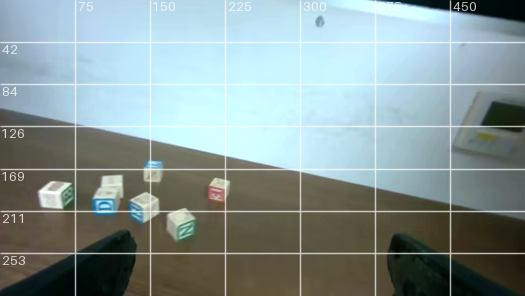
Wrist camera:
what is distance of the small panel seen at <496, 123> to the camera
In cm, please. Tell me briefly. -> Around 54.0 cm.
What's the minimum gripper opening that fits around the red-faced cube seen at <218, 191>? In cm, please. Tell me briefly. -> roughly 3.7 cm
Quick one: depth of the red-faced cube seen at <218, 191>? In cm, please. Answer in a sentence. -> Its depth is about 47.9 cm.
